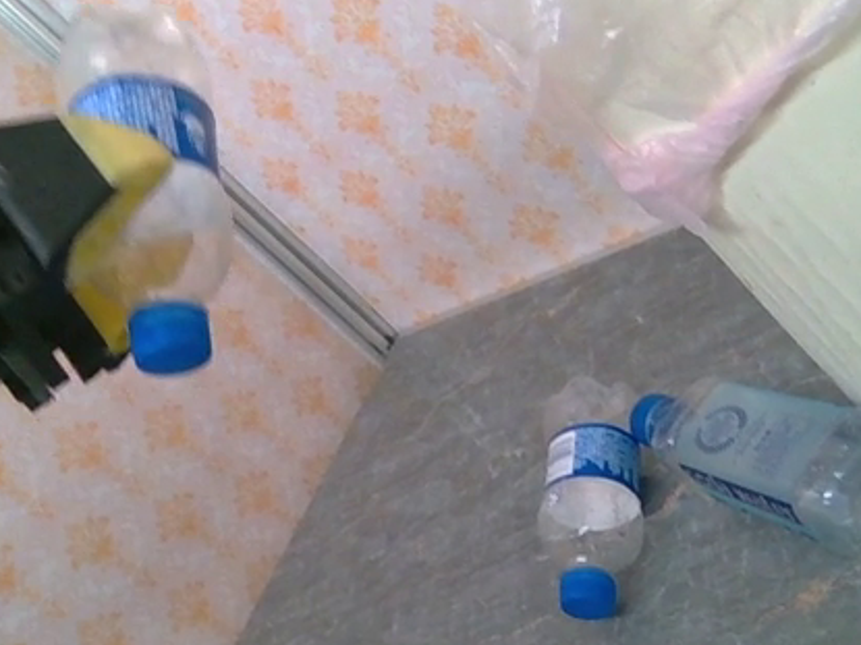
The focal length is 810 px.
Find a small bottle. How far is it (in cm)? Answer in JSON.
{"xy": [131, 69], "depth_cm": 30.9}
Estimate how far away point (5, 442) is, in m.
0.759
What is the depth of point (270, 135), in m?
0.840
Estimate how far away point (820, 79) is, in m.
0.223
